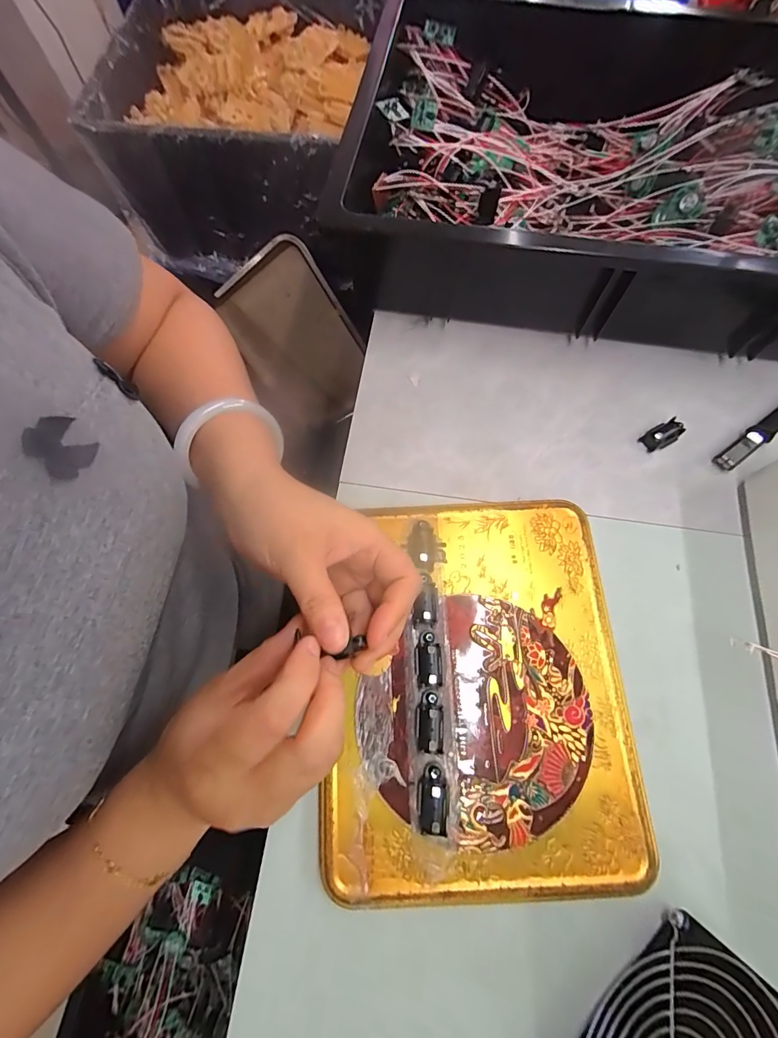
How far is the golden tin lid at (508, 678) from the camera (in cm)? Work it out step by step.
Endpoints: (488, 503), (488, 903)
True span ~ 25.8 cm
Span in the image = 903 - 503 = 400 px
Focal length ~ 420 px
Distance from the camera = focal length * true span / span in the image = 420 * 25.8 / 400 = 27.1 cm
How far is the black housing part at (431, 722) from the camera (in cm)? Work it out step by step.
Endpoints: (430, 690), (430, 754)
True span ~ 3.9 cm
Span in the image = 754 - 690 = 64 px
Distance from the camera = focal length * true span / span in the image = 420 * 3.9 / 64 = 25.6 cm
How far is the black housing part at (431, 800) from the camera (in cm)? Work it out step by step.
Endpoints: (433, 763), (432, 836)
True span ~ 4.2 cm
Span in the image = sqrt((433 - 432)**2 + (836 - 763)**2) = 73 px
Distance from the camera = focal length * true span / span in the image = 420 * 4.2 / 73 = 24.2 cm
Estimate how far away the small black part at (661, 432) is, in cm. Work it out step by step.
Endpoints: (643, 446), (683, 424)
True span ~ 3.7 cm
Span in the image = sqrt((683 - 643)**2 + (446 - 424)**2) = 46 px
Distance from the camera = focal length * true span / span in the image = 420 * 3.7 / 46 = 33.8 cm
